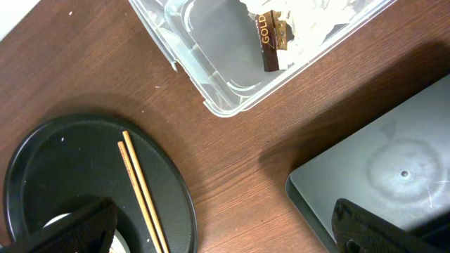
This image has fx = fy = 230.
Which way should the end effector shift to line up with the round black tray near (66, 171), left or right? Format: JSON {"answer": "left"}
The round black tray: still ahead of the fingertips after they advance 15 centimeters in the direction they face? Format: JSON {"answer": true}
